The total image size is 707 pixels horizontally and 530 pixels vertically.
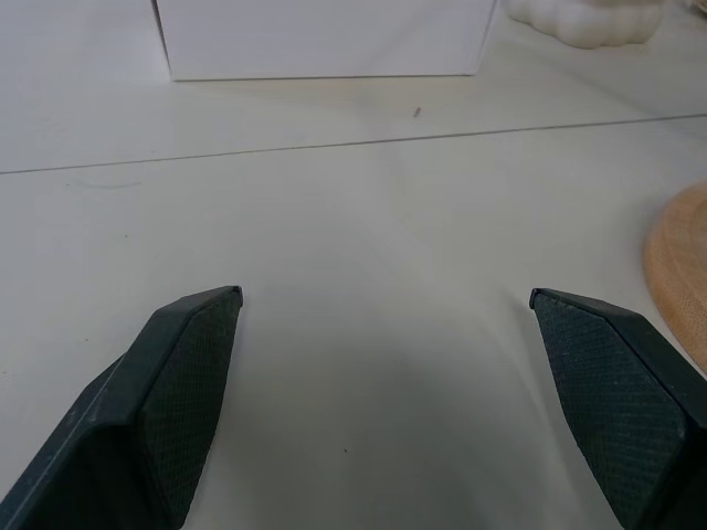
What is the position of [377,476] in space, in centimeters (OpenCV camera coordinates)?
(0.5, 4.3, 8.7)

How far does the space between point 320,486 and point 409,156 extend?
131 millimetres

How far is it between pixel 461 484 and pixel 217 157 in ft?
0.45

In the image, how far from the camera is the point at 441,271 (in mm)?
130

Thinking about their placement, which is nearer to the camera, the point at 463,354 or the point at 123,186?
the point at 463,354

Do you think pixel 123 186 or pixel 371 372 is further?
pixel 123 186

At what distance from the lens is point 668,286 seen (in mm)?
126

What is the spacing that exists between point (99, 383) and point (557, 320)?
85 mm

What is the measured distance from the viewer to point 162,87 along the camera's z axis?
20.7cm

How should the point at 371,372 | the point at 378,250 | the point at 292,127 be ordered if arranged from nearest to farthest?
the point at 371,372
the point at 378,250
the point at 292,127

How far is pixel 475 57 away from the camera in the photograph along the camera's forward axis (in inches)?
9.23

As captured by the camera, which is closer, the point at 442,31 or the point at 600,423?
the point at 600,423

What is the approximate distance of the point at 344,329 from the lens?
11.2cm

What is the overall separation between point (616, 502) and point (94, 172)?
17.4 cm

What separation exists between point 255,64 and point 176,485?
0.642ft

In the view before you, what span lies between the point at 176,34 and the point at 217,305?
0.16m

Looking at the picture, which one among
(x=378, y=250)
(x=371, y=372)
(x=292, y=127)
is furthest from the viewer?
(x=292, y=127)

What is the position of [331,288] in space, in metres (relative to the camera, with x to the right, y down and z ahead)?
(-0.006, 0.006, 0.121)

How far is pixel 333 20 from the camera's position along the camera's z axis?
0.670 ft

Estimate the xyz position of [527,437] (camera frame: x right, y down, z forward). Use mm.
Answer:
(38, 38, 95)

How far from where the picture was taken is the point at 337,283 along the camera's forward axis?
123mm

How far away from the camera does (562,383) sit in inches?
3.41

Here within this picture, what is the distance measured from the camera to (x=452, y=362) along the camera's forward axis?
107 millimetres
